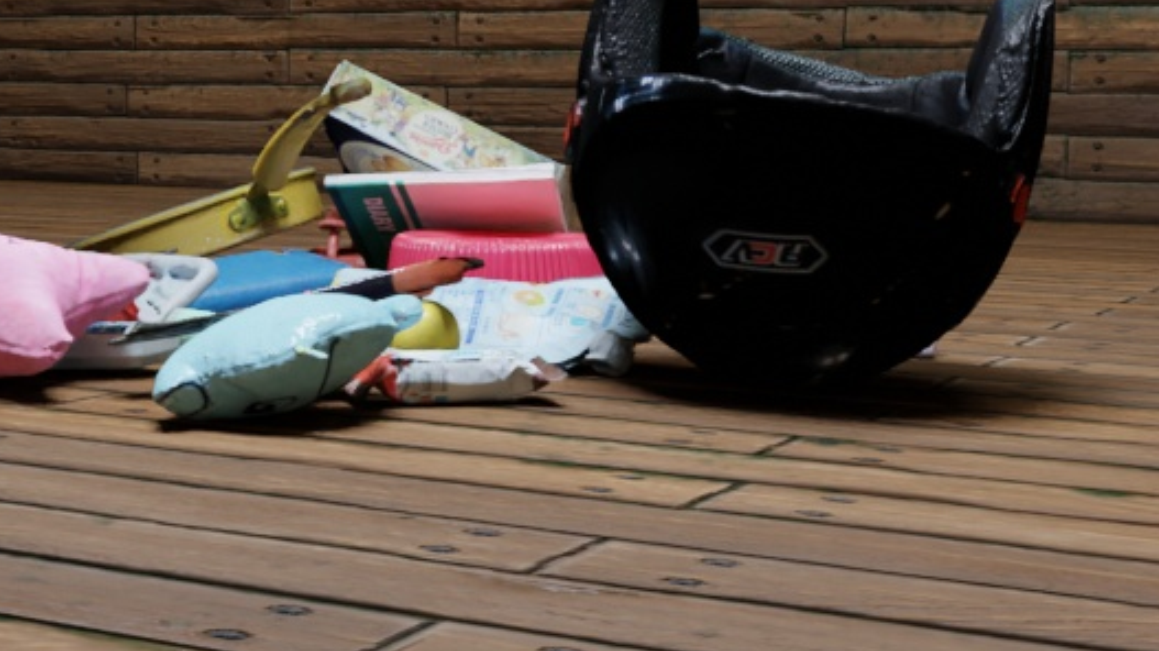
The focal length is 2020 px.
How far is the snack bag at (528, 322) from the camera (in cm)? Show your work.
Edges: (453, 318), (644, 328)
Real span parallel to the image plane ≈ 10.8 cm
Apparent span = √((644 − 453)² + (328 − 318)²) = 191 px
Distance = focal length × real span ÷ apparent span = 2020 × 10.8 ÷ 191 = 114.2 cm
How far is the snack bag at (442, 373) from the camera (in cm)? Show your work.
Edges: (355, 374), (565, 377)
Real span parallel to the image plane ≈ 10.1 cm
Apparent span = √((565 − 355)² + (377 − 374)²) = 210 px
Distance = focal length × real span ÷ apparent span = 2020 × 10.1 ÷ 210 = 97.2 cm
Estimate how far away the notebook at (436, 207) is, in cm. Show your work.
Edges: (341, 219), (573, 207)
Real span parallel to the image plane ≈ 15.9 cm
Apparent span = √((573 − 341)² + (219 − 207)²) = 232 px
Distance = focal length × real span ÷ apparent span = 2020 × 15.9 ÷ 232 = 138.4 cm
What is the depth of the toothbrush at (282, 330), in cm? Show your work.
Edges: (174, 358), (419, 303)
Real span parallel to the image plane ≈ 13.5 cm
Apparent span = √((419 − 174)² + (358 − 303)²) = 251 px
Distance = focal length × real span ÷ apparent span = 2020 × 13.5 ÷ 251 = 108.6 cm
